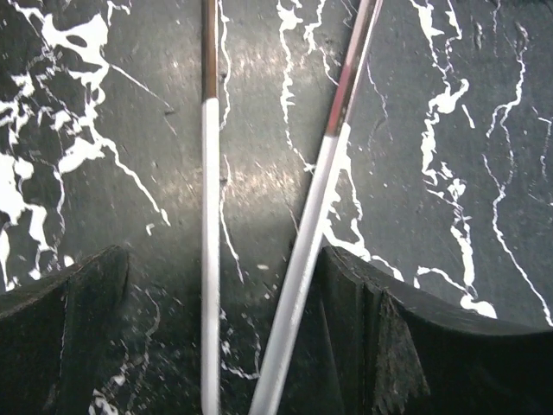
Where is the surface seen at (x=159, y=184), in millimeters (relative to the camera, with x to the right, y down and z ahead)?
(-49, -10, 154)

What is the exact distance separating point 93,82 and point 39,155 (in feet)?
0.126

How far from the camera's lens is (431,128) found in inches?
6.93

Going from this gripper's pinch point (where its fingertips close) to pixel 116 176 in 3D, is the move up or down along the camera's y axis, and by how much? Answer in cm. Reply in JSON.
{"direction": "up", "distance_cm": 3.2}

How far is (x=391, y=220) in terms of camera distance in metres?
0.169

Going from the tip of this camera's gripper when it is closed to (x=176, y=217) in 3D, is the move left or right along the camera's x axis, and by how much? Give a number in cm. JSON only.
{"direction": "left", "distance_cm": 2.0}

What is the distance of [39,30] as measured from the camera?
0.152m

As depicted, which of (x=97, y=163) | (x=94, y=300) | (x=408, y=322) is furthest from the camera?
(x=97, y=163)

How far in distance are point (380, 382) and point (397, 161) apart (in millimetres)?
107

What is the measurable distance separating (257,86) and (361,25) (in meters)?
0.057

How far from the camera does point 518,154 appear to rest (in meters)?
0.182

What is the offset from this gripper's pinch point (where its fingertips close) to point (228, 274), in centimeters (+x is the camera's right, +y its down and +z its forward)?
(0.2, 0.9, 0.7)

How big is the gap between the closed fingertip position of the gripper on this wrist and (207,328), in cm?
3.1

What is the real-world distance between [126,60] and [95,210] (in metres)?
0.066

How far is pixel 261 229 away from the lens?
6.26 inches

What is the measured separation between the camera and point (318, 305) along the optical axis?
0.525 feet

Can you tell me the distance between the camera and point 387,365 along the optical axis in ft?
0.277

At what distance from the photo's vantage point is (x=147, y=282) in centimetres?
14.9

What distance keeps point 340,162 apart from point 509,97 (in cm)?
8.8

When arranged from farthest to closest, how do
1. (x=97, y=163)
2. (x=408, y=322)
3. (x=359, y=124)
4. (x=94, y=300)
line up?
(x=359, y=124)
(x=97, y=163)
(x=94, y=300)
(x=408, y=322)

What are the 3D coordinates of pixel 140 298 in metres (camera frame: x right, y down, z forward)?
(-0.056, 0.037, 0.148)

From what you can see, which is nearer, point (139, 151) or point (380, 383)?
point (380, 383)

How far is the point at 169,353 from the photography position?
14.8 cm

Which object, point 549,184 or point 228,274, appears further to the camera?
point 549,184

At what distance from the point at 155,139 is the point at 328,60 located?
8.5 cm

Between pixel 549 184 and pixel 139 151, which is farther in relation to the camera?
pixel 549 184

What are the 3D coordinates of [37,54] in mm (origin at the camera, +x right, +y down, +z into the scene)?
(-102, -65, 150)
